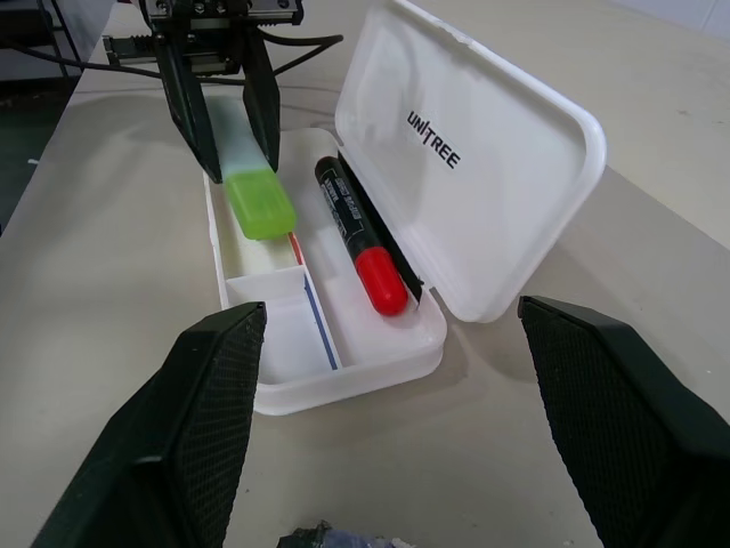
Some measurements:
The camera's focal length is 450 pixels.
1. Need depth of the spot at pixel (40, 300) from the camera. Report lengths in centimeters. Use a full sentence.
The z-distance from the camera to the spot at pixel (40, 300) is 19.6 cm.
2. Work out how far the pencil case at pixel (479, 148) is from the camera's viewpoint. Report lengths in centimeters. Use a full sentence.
The distance between the lens and the pencil case at pixel (479, 148) is 17.4 cm.
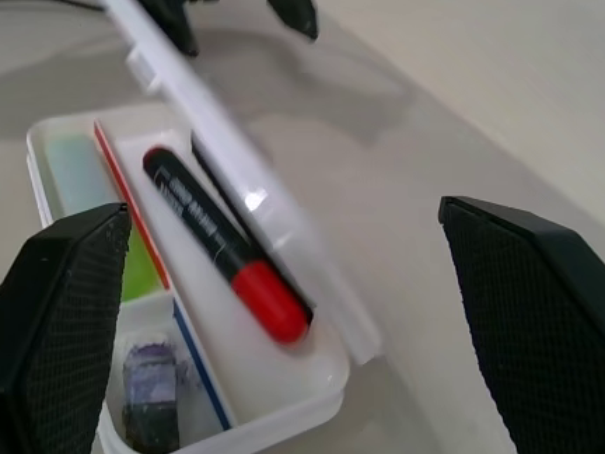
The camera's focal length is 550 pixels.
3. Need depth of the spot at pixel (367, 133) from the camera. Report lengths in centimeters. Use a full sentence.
The z-distance from the camera to the spot at pixel (367, 133) is 34.3 cm.
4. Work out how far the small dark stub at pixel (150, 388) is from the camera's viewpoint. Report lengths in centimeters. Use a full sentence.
The distance between the lens and the small dark stub at pixel (150, 388) is 16.9 cm.
